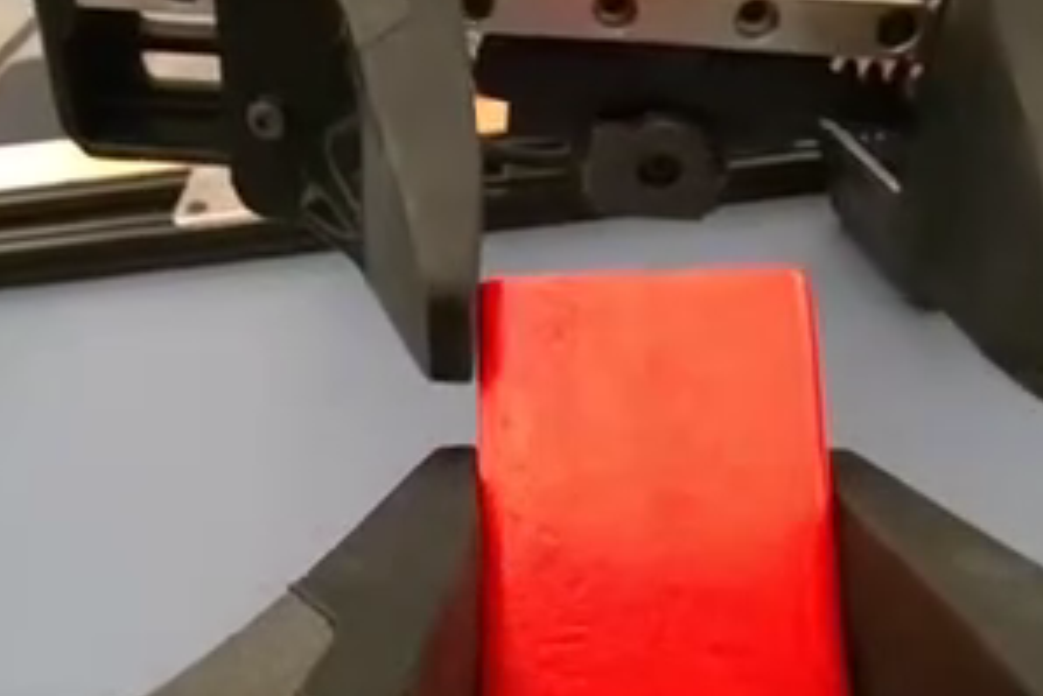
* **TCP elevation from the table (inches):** 6.4
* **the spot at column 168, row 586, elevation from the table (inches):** 0.0
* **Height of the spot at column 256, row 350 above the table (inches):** 0.0
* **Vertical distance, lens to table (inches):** 9.4
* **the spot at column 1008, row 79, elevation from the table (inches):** 7.4
